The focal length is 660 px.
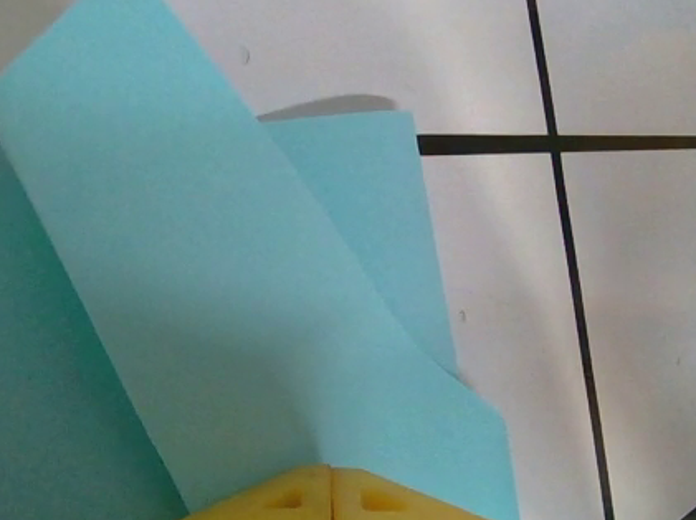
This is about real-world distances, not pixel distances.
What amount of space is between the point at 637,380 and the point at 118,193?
0.448ft

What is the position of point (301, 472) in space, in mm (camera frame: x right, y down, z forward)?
(-6, 29, 88)

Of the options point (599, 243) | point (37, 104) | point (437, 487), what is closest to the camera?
point (37, 104)

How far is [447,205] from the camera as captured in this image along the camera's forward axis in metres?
0.124

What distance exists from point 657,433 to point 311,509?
4.85 inches

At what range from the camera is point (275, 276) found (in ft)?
0.292

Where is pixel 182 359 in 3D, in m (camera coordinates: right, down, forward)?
(-0.021, 0.012, 0.081)

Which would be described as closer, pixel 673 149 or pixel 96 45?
pixel 96 45

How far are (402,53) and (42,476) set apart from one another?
90 millimetres

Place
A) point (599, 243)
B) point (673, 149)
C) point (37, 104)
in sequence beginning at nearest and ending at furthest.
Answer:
point (37, 104), point (599, 243), point (673, 149)

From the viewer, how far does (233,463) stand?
85mm

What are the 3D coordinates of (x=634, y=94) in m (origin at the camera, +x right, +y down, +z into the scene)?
(0.076, -0.044, 0.177)

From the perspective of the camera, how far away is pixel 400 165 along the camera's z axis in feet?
0.376

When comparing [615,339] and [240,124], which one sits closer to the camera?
[240,124]

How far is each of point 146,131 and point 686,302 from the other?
0.529 ft

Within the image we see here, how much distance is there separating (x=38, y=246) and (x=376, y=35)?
0.228 feet

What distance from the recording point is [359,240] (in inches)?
4.22

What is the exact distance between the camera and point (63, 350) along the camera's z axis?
0.251ft

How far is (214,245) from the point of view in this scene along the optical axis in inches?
3.29

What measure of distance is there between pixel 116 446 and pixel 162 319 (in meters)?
0.017

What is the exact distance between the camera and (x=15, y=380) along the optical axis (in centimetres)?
7.3

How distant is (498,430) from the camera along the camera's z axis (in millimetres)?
124

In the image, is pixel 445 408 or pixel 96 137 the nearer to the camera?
pixel 96 137
